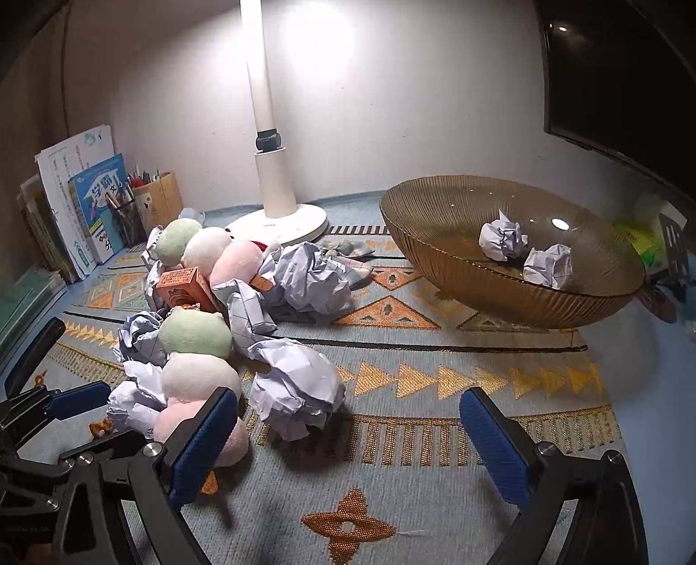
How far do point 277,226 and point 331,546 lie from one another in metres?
0.350

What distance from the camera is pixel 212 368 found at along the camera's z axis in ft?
0.478

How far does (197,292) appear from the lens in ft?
0.654

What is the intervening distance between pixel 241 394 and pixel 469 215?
1.050 ft

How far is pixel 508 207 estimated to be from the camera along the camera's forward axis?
312 mm

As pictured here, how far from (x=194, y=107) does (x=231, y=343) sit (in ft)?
1.500

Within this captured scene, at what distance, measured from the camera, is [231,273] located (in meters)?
0.207

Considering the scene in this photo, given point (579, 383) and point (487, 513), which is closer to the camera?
point (487, 513)

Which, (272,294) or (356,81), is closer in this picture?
(272,294)

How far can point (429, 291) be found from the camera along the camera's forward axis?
0.802 ft

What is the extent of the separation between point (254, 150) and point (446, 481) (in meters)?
0.490

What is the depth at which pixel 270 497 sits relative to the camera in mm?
108

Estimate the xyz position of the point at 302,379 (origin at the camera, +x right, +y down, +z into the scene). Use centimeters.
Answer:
(-2.1, 4.5, 12.3)

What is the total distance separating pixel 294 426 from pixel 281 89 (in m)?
0.442

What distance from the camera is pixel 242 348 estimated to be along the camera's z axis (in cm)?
17.2

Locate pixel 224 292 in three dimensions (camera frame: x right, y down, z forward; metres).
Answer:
(-0.086, 0.005, 0.180)

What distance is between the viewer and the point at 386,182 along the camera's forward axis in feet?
1.350

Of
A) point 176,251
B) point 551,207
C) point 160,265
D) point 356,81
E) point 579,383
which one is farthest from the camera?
point 356,81

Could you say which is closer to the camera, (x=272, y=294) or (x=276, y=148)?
(x=272, y=294)

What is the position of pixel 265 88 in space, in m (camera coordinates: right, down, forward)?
(-0.107, -0.262, 0.292)

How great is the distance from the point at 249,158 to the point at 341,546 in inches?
19.78

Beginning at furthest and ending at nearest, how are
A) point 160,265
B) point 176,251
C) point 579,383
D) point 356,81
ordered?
point 356,81
point 160,265
point 176,251
point 579,383

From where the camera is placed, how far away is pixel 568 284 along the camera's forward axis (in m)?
0.192
